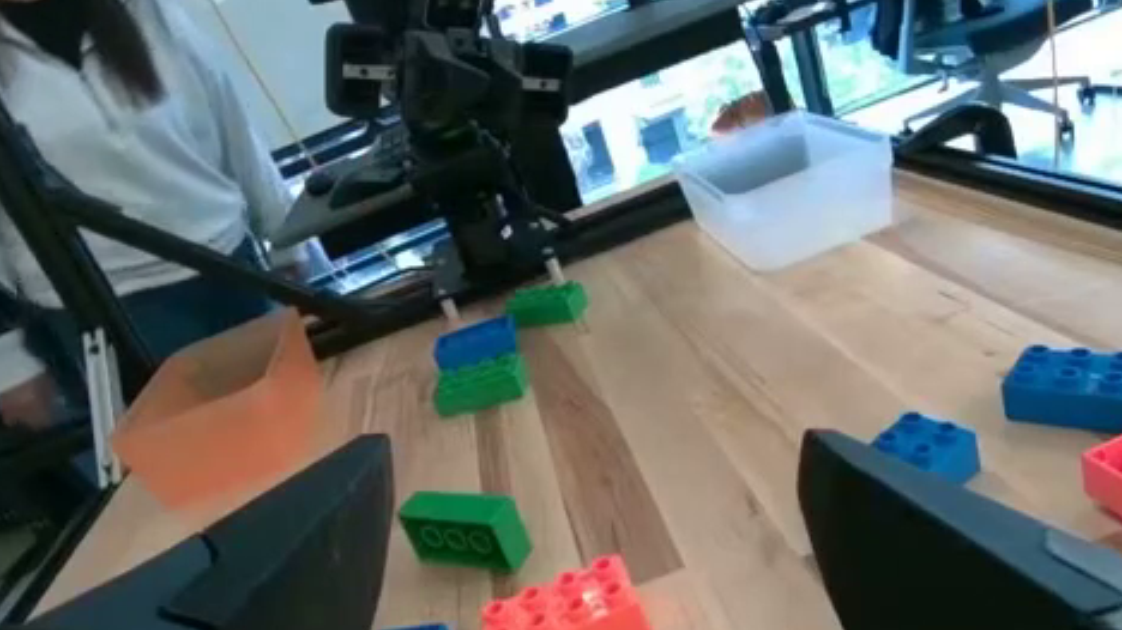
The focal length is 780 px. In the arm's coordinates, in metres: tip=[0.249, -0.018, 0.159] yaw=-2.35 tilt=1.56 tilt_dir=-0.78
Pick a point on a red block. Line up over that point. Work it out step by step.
Red block: at (571, 619)
Spot straight below the gripper: below the picture
Error right in the picture ≈ -0.049 m
Error up in the picture ≈ 0.153 m
Picture right, in the arm's axes = (cos(yaw), sin(yaw)) = (cos(-2.35), sin(-2.35)) = (-0.703, -0.711)
Picture up, in the arm's axes = (-sin(yaw), cos(yaw)) = (0.711, -0.703)
Move = error right × picture right + error up × picture up = -0.049 × (-0.703, -0.711) + 0.153 × (0.711, -0.703) = (0.143, -0.073) m
Goal = tip + move = (0.249, -0.018) + (0.143, -0.073) = (0.392, -0.091) m
Distance to move = √(0.143² + (-0.073)²) = 0.161 m
Lined up before moving (within 0.02 m)? 0.161 ≥ 0.02, so no
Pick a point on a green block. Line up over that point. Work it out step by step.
Green block: at (463, 528)
Spot straight below the gripper: below the picture
Error right in the picture ≈ -0.097 m
Error up in the picture ≈ 0.226 m
Picture right, in the arm's axes = (cos(yaw), sin(yaw)) = (cos(-2.35), sin(-2.35)) = (-0.703, -0.711)
Picture up, in the arm's axes = (-sin(yaw), cos(yaw)) = (0.711, -0.703)
Move = error right × picture right + error up × picture up = -0.097 × (-0.703, -0.711) + 0.226 × (0.711, -0.703) = (0.229, -0.090) m
Goal = tip + move = (0.249, -0.018) + (0.229, -0.090) = (0.478, -0.108) m
Distance to move = √(0.229² + (-0.090)²) = 0.246 m
Lined up before moving (within 0.02 m)? 0.246 ≥ 0.02, so no
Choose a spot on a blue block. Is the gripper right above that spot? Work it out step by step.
Blue block: at (1082, 389)
Spot straight below the gripper: below the picture
Error right in the picture ≈ 0.182 m
Error up in the picture ≈ 0.199 m
Picture right, in the arm's axes = (cos(yaw), sin(yaw)) = (cos(-2.35), sin(-2.35)) = (-0.703, -0.711)
Picture up, in the arm's axes = (-sin(yaw), cos(yaw)) = (0.711, -0.703)
Move = error right × picture right + error up × picture up = 0.182 × (-0.703, -0.711) + 0.199 × (0.711, -0.703) = (0.014, -0.269) m
Goal = tip + move = (0.249, -0.018) + (0.014, -0.269) = (0.263, -0.287) m
Distance to move = √(0.014² + (-0.269)²) = 0.269 m
Lined up (within 0.02 m)? 0.269 ≥ 0.02, so no
